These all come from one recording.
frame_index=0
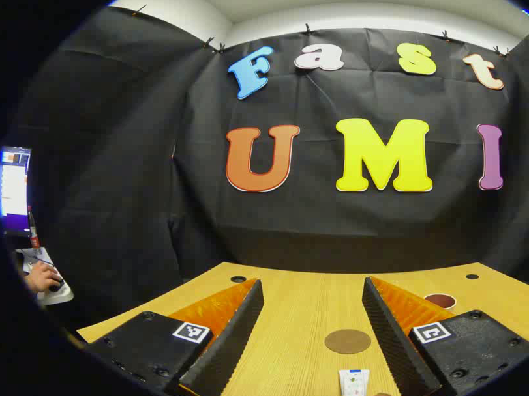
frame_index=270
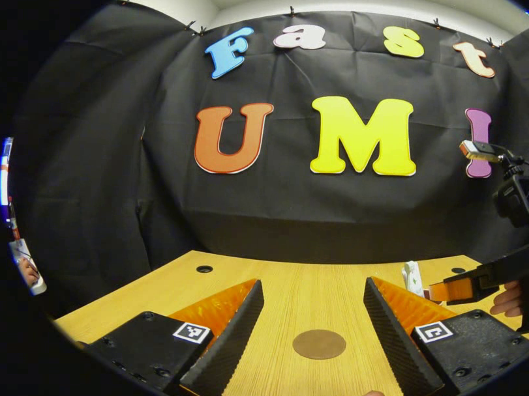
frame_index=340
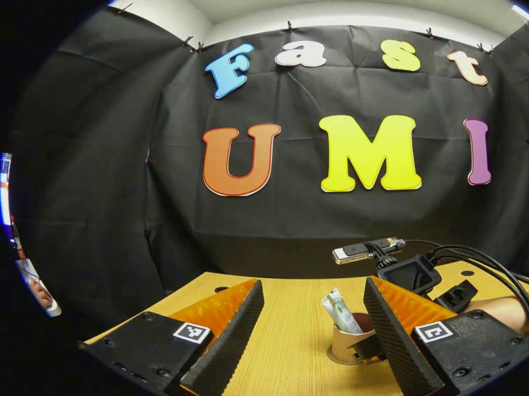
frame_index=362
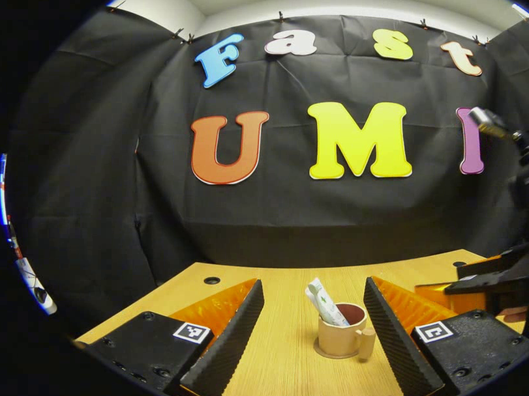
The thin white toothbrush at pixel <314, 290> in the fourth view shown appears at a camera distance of 9.3 inches.
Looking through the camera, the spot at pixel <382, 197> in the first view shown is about 23.5 inches away.
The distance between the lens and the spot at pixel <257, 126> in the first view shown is 29.7 inches.
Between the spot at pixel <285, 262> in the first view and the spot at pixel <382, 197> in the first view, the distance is 16.6 inches.
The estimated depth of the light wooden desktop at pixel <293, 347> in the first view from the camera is 11.6 inches.
